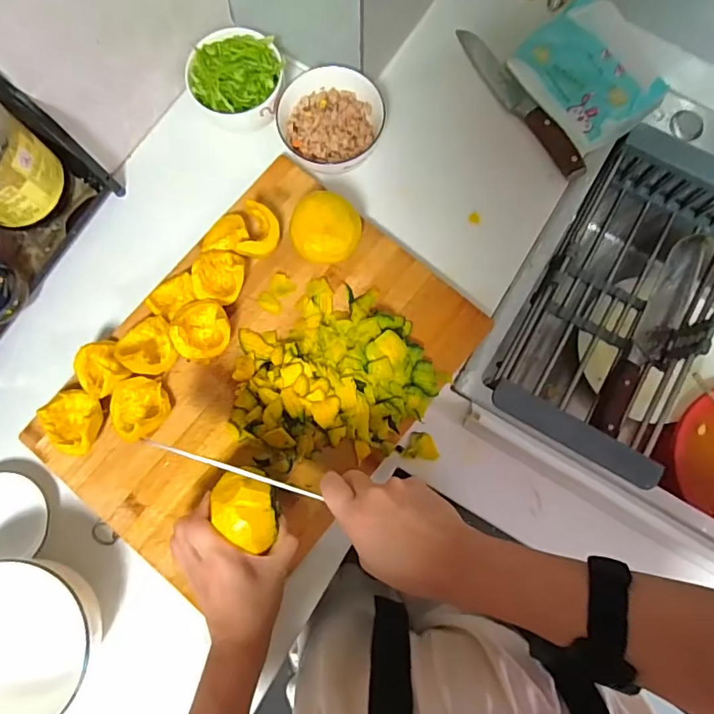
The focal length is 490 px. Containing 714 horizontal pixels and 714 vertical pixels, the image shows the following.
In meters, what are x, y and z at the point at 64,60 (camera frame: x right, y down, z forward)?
(-0.258, -0.262, 0.436)

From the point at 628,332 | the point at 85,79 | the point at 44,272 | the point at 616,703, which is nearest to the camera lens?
the point at 616,703

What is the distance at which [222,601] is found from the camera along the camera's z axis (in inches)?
16.00

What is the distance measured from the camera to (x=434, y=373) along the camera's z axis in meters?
0.516

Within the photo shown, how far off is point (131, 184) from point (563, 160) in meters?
0.495

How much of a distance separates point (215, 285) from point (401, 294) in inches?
7.80

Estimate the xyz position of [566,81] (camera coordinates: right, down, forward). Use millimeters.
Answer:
(229, -301, 541)

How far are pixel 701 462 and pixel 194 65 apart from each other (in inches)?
32.02

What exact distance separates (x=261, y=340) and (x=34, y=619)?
0.343m

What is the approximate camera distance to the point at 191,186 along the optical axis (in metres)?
0.602

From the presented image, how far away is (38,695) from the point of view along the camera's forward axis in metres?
0.457

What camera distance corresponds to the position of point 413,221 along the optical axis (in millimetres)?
573

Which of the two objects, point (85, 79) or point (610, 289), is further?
point (610, 289)

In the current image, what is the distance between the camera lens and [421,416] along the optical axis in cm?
51.0

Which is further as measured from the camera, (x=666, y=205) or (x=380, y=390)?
(x=666, y=205)

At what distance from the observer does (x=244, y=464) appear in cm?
50.3

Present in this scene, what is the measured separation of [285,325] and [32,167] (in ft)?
0.951

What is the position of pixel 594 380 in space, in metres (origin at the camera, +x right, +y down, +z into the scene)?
(0.328, 0.033, 0.684)

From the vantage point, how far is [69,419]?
1.639 feet

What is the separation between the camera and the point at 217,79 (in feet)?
1.731

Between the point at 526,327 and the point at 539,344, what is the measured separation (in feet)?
0.090

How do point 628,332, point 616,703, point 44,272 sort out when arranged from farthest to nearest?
point 628,332, point 44,272, point 616,703

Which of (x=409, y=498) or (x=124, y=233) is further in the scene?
(x=124, y=233)
